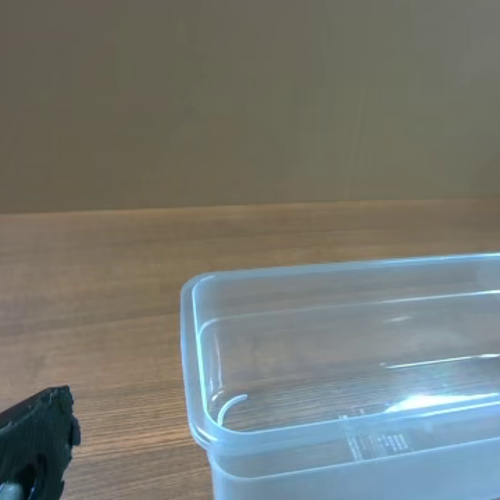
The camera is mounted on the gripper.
Would a 30 centimeters advance of the TCP along its approach vector fall short of the container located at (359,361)? (Y/N) N
Give the lateral move that would center the gripper on the container. In cm, please. Leave out the unit. Use signs: + is right. 4.9
